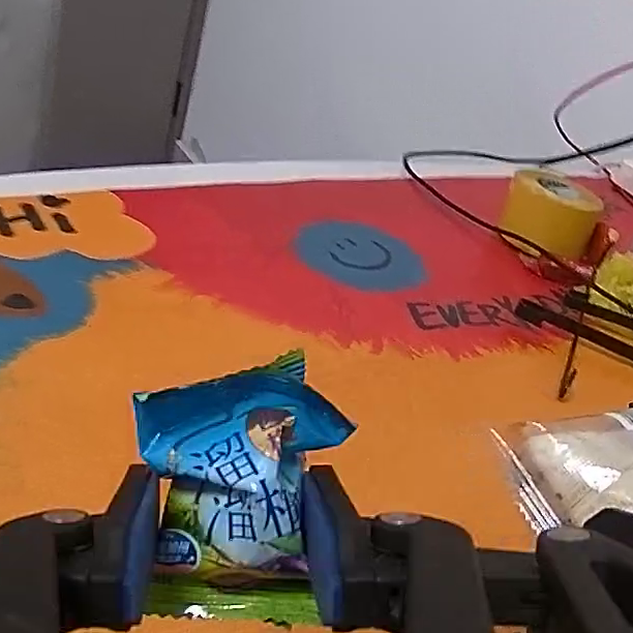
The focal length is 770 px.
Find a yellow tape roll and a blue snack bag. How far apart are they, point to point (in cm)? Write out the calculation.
Yellow tape roll: at (548, 209), depth ~ 57.8 cm
Blue snack bag: at (232, 438), depth ~ 14.4 cm
Difference across the image ~ 27.0 cm
Depth difference = 57.8 - 14.4 = 43.4 cm
Straight-line distance = sqrt(difference across the image**2 + depth difference**2) = sqrt(27.0**2 + 43.4**2) = 51.1 cm
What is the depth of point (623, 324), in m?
0.511
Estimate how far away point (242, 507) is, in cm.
13.9
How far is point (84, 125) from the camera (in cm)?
212.7
